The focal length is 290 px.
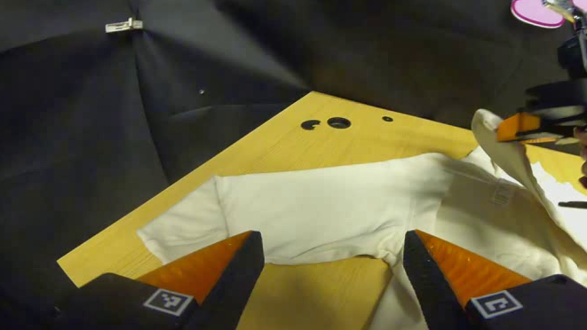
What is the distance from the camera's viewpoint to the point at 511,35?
0.362 m

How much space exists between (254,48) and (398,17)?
1.216 ft

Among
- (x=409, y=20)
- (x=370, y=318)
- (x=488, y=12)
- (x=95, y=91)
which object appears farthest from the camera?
(x=95, y=91)

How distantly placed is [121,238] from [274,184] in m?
0.256

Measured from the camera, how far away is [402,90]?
1.965 ft

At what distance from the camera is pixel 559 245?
28.0 centimetres

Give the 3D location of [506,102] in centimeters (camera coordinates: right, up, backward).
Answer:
(46.3, 13.5, -47.9)

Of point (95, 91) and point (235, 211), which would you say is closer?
point (235, 211)

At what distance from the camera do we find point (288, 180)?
0.453 m

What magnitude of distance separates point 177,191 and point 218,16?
0.494 m

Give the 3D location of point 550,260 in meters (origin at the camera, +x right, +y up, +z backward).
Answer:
(0.346, -0.186, -0.261)

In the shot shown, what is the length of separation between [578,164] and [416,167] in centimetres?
47.9

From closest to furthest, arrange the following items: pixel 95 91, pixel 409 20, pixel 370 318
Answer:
pixel 370 318 < pixel 409 20 < pixel 95 91

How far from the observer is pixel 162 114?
2.305ft

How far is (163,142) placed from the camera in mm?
737

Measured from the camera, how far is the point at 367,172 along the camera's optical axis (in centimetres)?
47.3

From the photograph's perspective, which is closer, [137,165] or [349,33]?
[349,33]

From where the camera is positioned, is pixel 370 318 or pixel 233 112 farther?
pixel 233 112

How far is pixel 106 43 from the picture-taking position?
0.512m

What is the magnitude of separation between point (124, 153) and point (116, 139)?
4.5 cm

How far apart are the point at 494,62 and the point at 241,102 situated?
641mm

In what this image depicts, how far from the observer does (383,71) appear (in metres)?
0.582

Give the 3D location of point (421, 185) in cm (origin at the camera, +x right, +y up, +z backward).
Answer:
(21.0, -4.6, -44.0)
